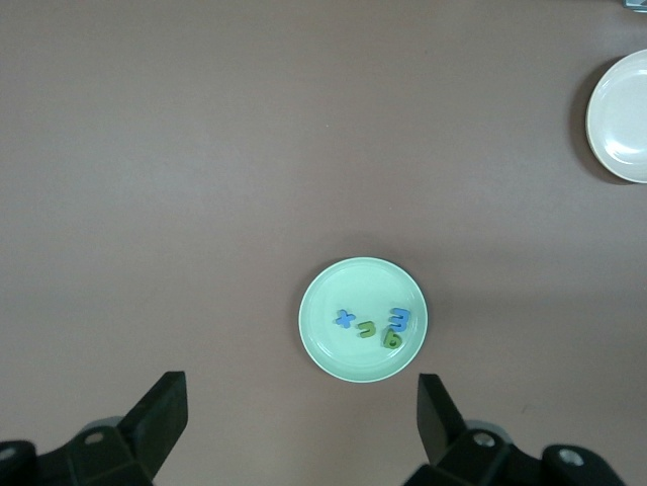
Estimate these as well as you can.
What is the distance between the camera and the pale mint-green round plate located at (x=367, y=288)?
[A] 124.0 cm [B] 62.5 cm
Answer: B
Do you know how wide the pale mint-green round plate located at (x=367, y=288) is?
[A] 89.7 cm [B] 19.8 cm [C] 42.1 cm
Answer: B
